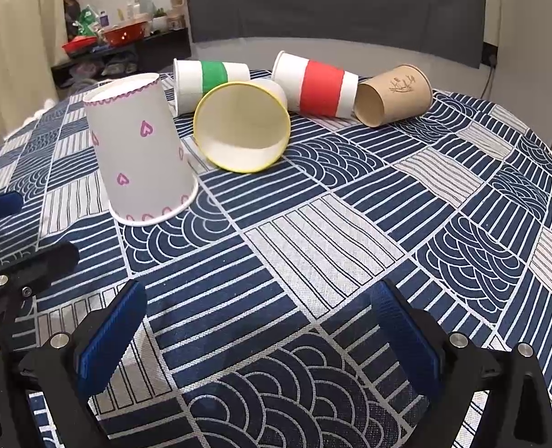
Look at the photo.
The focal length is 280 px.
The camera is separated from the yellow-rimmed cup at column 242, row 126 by 20 cm.
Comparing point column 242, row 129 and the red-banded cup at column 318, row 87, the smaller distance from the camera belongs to point column 242, row 129.
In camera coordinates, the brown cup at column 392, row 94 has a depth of 25 cm.
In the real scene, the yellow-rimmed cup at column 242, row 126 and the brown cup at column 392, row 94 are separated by 17 cm, point to point.
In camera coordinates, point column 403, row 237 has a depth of 17 cm.
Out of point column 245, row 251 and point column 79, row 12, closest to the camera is point column 245, row 251.
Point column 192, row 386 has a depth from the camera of 11 cm.
